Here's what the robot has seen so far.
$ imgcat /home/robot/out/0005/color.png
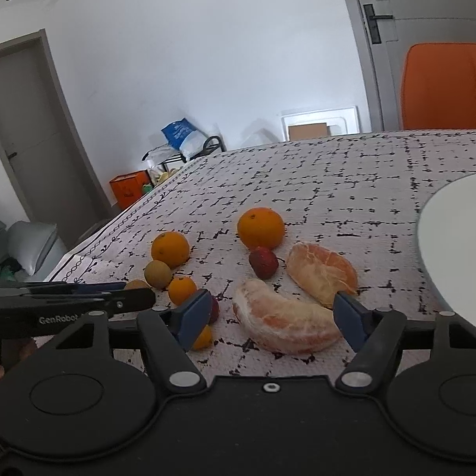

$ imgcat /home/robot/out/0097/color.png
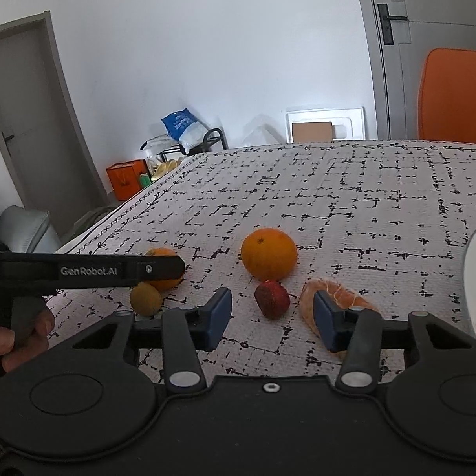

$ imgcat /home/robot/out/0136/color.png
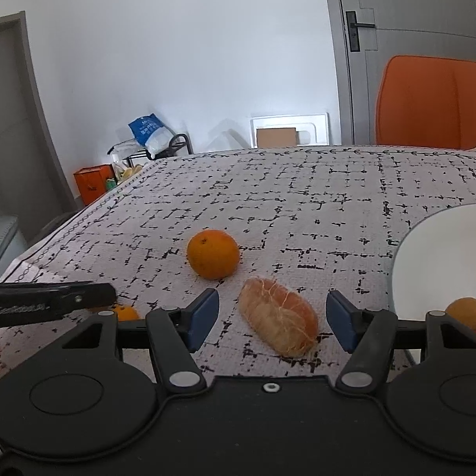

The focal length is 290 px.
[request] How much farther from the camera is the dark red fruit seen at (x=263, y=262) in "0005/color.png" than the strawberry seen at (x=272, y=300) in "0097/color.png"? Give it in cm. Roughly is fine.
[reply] 4 centimetres.
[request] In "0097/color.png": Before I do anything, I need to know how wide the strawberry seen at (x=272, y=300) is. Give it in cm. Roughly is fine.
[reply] Approximately 2 centimetres.
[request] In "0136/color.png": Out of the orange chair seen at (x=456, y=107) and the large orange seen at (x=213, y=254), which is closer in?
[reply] The large orange.
